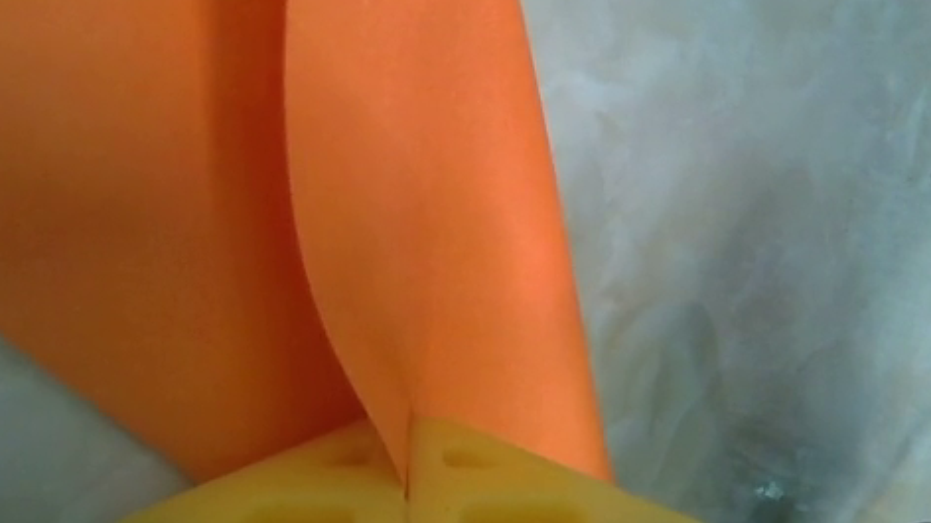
Input: Do I correct left or right to get aligned with the creased orange paper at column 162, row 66?
Output: left
Input: To aim at the creased orange paper, must I shift up or down in what my camera sees?
Output: up
